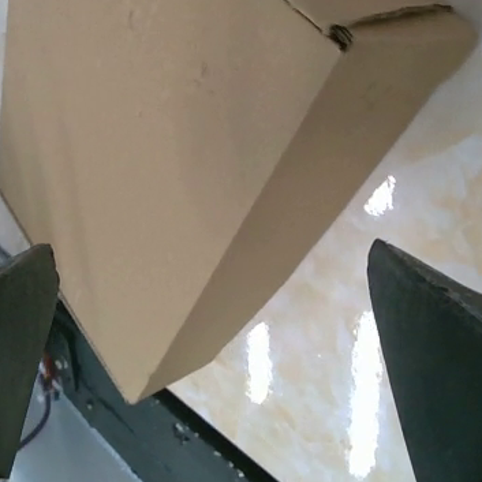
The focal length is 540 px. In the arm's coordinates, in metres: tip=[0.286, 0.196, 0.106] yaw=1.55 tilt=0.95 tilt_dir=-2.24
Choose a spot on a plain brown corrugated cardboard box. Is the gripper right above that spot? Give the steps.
Plain brown corrugated cardboard box: pixel (221, 58)
Where the gripper would land: (390, 179)
Offset right in the picture ≈ -0.024 m
Offset up in the picture ≈ 0.049 m
Picture right, in the arm's axes = (cos(yaw), sin(yaw)) = (cos(1.55), sin(1.55)) = (0.021, 1.000)
Picture up, in the arm's axes = (-sin(yaw), cos(yaw)) = (-1.000, 0.021)
Move = offset right * picture right + offset up * picture up = -0.024 * (0.021, 1.000) + 0.049 * (-1.000, 0.021) = (-0.050, -0.023) m
New position = tip + move = (0.286, 0.196) + (-0.050, -0.023) = (0.236, 0.173) m
Length of the move = sqrt((-0.050)^2 + (-0.023)^2) = 0.055 m
Lined up (within 0.02 m)? 0.055 >= 0.02, so no
